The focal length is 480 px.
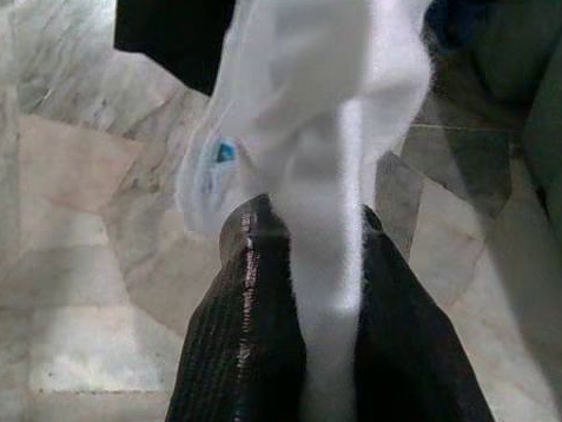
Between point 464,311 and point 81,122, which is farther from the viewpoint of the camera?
point 81,122

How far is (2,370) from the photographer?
778 mm

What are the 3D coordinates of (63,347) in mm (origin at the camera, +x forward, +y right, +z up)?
(798, -371, -232)

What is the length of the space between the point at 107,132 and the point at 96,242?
28.6cm

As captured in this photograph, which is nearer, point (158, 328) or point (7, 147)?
point (158, 328)

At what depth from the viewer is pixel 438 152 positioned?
103.6 centimetres

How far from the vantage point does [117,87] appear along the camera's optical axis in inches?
44.86

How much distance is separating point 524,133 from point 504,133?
0.282 feet

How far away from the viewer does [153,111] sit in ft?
3.587

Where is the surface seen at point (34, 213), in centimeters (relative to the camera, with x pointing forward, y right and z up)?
(93.6, -49.5, -0.6)

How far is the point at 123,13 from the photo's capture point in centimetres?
48.4

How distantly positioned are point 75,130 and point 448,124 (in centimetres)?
83.9

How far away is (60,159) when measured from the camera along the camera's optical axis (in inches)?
39.82

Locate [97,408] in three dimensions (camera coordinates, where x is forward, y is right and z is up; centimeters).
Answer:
(74.5, -29.2, -31.3)

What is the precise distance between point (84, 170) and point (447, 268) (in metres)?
0.756

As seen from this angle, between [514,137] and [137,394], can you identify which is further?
[514,137]

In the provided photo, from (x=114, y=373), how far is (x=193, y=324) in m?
0.796

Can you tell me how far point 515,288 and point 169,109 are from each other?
0.809 m

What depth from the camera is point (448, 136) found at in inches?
41.77

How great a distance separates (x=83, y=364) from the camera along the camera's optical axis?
30.79 inches

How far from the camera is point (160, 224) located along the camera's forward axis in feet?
3.031
